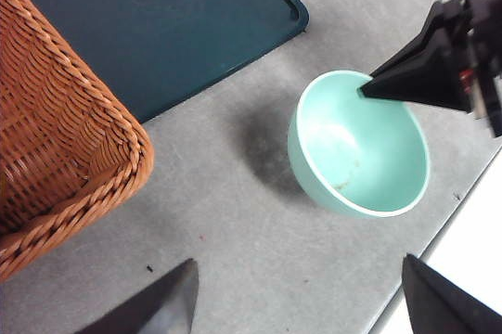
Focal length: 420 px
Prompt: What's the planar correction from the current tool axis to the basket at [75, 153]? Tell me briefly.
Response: It's 161 millimeters to the left and 25 millimeters down.

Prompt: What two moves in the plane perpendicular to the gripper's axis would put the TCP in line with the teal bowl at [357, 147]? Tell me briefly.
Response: Move 50 millimeters to the right and 48 millimeters down.

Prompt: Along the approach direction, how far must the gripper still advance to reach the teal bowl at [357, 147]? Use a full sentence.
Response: Along where the gripper points, the separation between its tips and the teal bowl at [357, 147] is 266 millimeters.

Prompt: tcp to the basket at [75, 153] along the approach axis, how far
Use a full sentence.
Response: The gripper's remaining advance to be level with the basket at [75, 153] is 179 millimeters.

